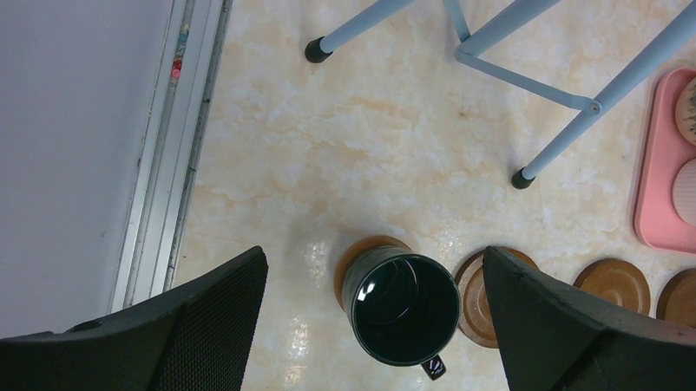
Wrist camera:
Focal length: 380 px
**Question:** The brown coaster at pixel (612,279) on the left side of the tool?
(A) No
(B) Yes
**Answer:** A

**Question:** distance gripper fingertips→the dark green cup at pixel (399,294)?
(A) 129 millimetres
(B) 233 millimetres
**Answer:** B

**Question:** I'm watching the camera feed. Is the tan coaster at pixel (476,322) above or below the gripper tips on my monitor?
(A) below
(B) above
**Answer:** A

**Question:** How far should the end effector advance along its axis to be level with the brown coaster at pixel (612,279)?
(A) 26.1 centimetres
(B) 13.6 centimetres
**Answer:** B

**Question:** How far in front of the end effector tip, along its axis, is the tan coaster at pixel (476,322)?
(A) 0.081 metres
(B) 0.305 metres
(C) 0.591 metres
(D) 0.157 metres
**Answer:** A

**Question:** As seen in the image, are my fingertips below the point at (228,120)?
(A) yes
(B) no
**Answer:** A

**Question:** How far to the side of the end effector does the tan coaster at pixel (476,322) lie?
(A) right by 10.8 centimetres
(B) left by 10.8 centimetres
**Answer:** A

